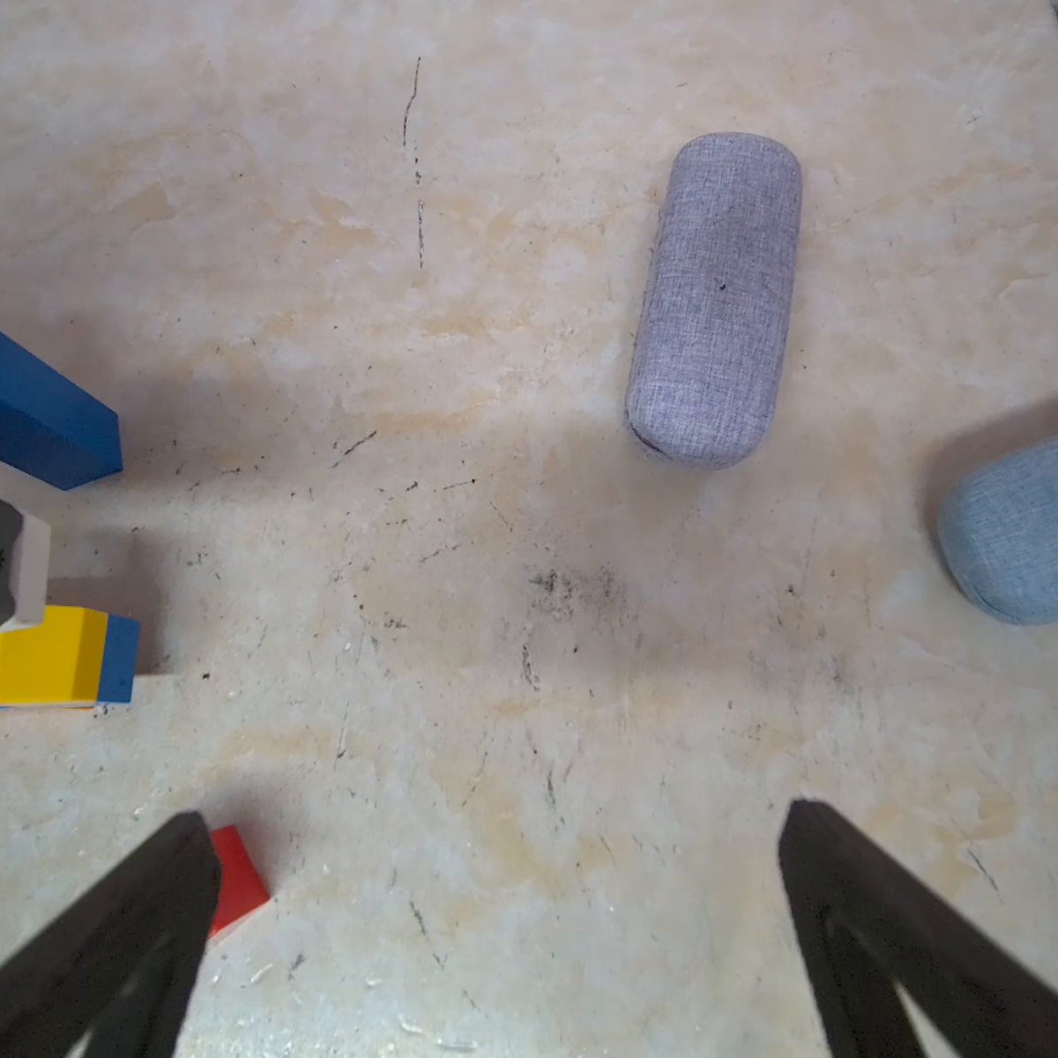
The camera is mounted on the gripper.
**Question:** Should the lilac-grey case near [711, 296] go left or right if it is to be horizontally centred in this photo?
**Answer:** left

**Question:** Would the gripper, opening to 3 centimeters, be wide enough for the lilac-grey case near [711, 296]?
**Answer:** no

